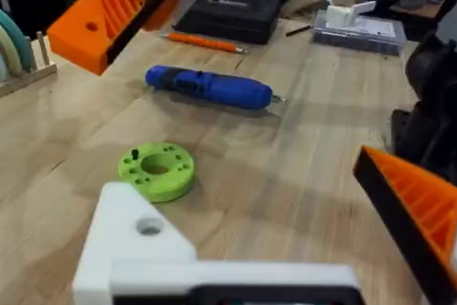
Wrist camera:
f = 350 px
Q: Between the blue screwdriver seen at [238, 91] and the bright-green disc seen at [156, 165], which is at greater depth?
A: blue screwdriver
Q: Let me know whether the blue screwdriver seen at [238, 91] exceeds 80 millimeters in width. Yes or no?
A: no
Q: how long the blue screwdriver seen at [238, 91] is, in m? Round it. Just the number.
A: 0.23
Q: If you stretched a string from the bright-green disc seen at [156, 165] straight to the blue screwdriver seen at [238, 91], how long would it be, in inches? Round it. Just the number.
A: 7
